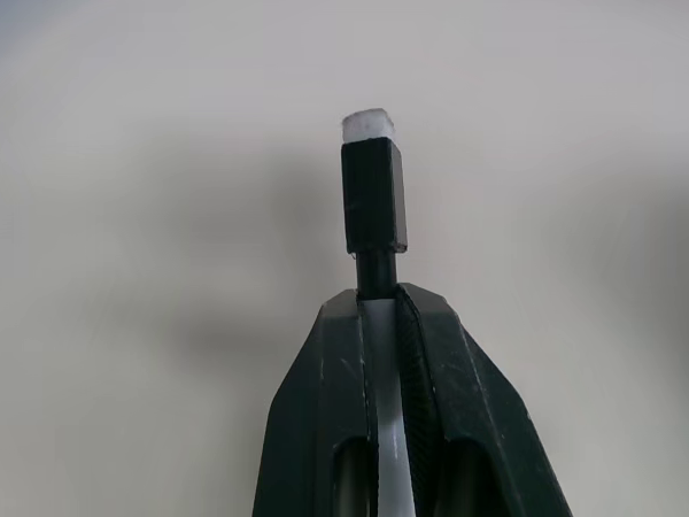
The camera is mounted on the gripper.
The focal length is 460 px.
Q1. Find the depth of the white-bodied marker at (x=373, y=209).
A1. That's 9.5 cm.

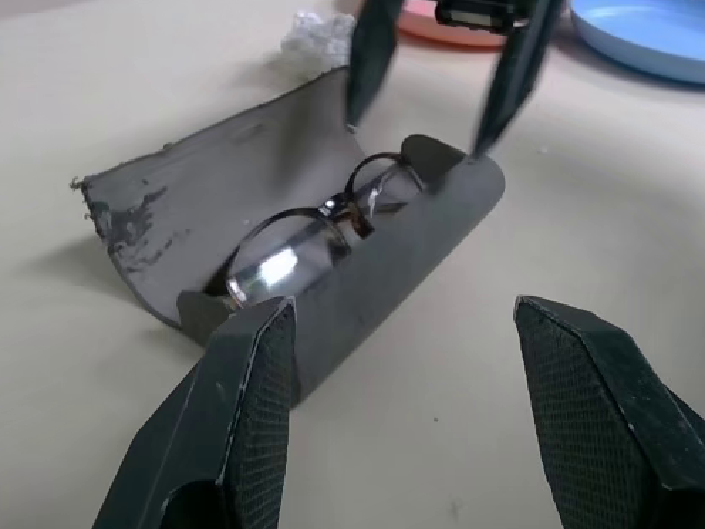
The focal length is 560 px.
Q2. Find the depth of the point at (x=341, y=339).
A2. That's 19.0 cm.

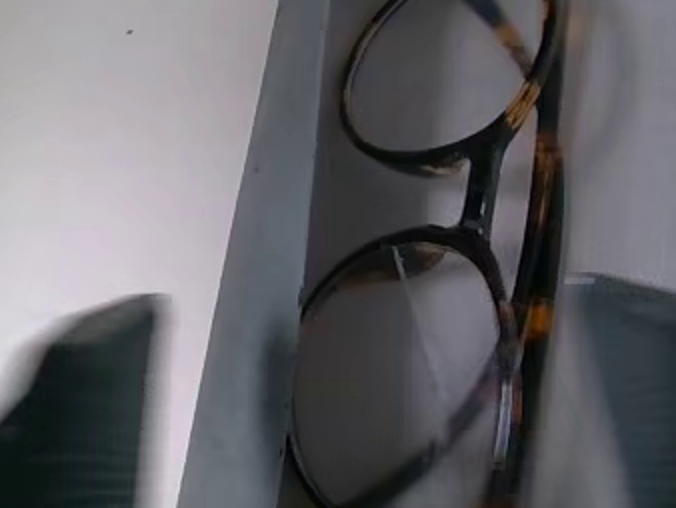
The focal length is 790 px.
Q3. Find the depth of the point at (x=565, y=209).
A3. That's 16.7 cm.

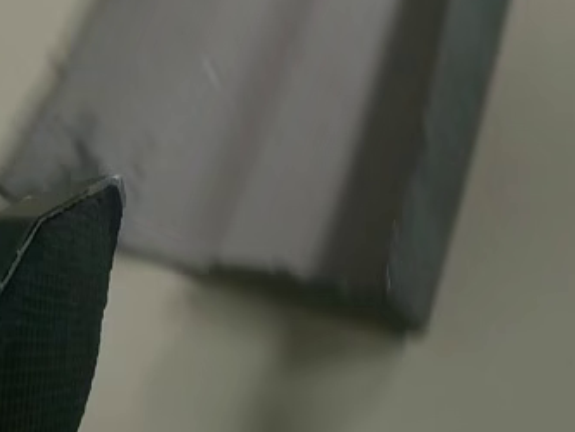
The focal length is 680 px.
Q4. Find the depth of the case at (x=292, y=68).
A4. That's 22.2 cm.

